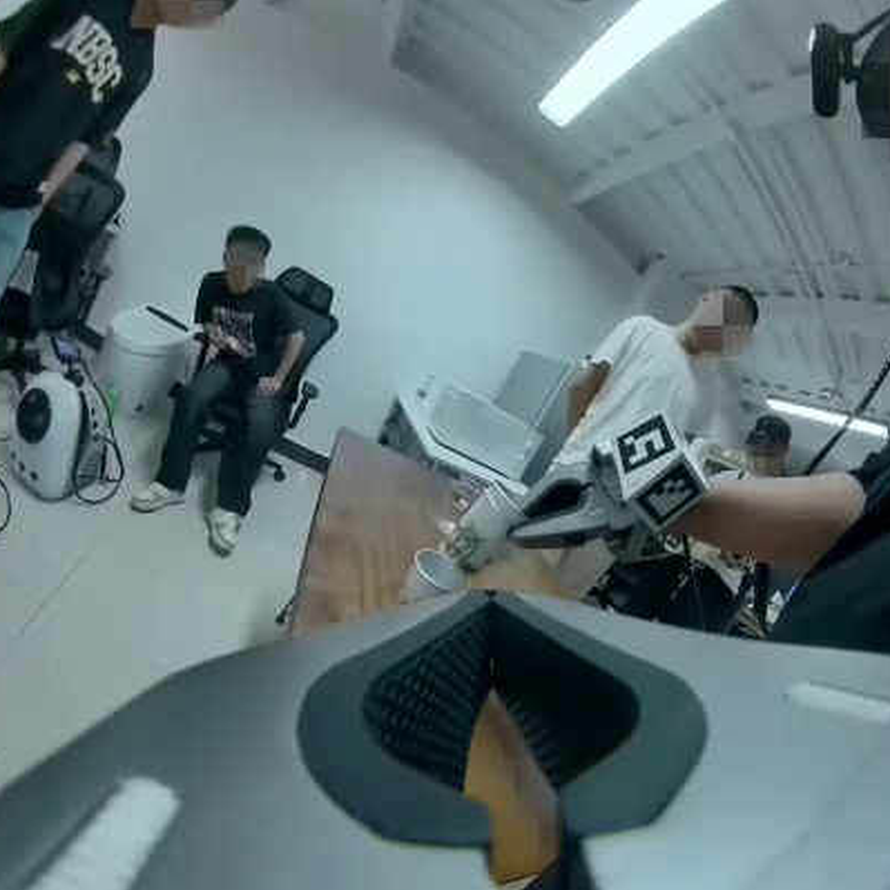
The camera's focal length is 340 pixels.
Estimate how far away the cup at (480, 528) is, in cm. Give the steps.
Actual size ≈ 5.9 cm
Edge pixels: (464, 515), (507, 550)
Size in the image = √((507 − 464)² + (550 − 515)²) = 55 px
Distance from the camera = focal length × actual size ÷ size in the image = 340 × 5.9 ÷ 55 = 36.5 cm
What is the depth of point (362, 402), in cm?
221.3
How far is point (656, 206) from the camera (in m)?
2.10
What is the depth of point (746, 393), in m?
3.45
